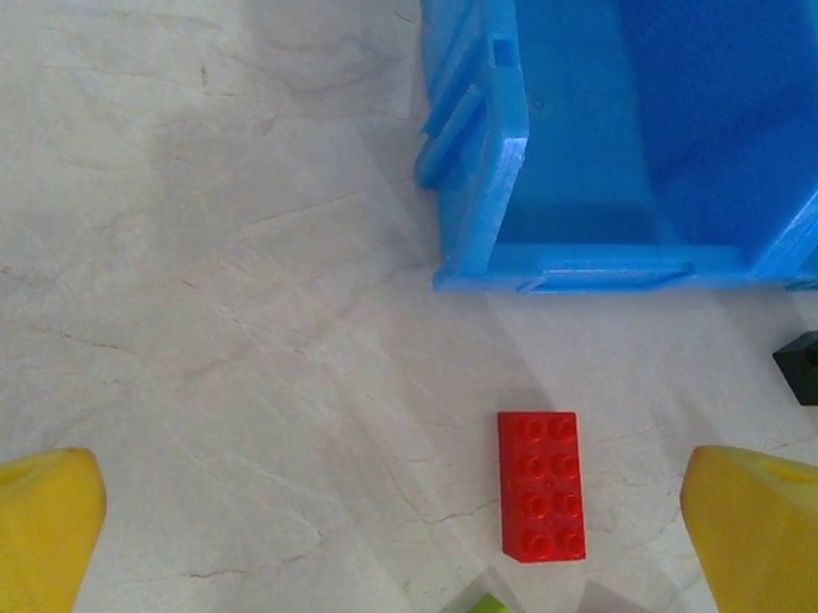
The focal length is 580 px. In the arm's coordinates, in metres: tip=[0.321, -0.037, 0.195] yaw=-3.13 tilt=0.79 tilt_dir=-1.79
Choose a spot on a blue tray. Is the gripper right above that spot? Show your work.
Blue tray: at (646, 74)
Spot straight below the gripper: (303, 458)
Gap right in the image ≈ 0.187 m
Gap up in the image ≈ 0.208 m
Image right, in the arm's axes = (cos(yaw), sin(yaw)) = (cos(-3.13), sin(-3.13)) = (-1.000, -0.012)
Image up, in the arm's axes = (-sin(yaw), cos(yaw)) = (0.012, -1.000)
Move = gap right × image right + gap up × image up = 0.187 × (-1.000, -0.012) + 0.208 × (0.012, -1.000) = (-0.185, -0.210) m
New position = tip + move = (0.321, -0.037) + (-0.185, -0.210) = (0.136, -0.247) m
Length of the move = √((-0.185)² + (-0.210)²) = 0.280 m
Lined up (within 0.02 m)? 0.280 ≥ 0.02, so no
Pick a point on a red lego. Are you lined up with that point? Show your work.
Red lego: at (540, 476)
Spot straight below the gripper: (303, 458)
Gap right in the image ≈ 0.102 m
Gap up in the image ≈ -0.009 m
Image right, in the arm's axes = (cos(yaw), sin(yaw)) = (cos(-3.13), sin(-3.13)) = (-1.000, -0.012)
Image up, in the arm's axes = (-sin(yaw), cos(yaw)) = (0.012, -1.000)
Move = gap right × image right + gap up × image up = 0.102 × (-1.000, -0.012) + (-0.009) × (0.012, -1.000) = (-0.102, 0.008) m
New position = tip + move = (0.321, -0.037) + (-0.102, 0.008) = (0.219, -0.029) m
Length of the move = √((-0.102)² + 0.008²) = 0.102 m
Lined up (within 0.02 m)? 0.102 ≥ 0.02, so no
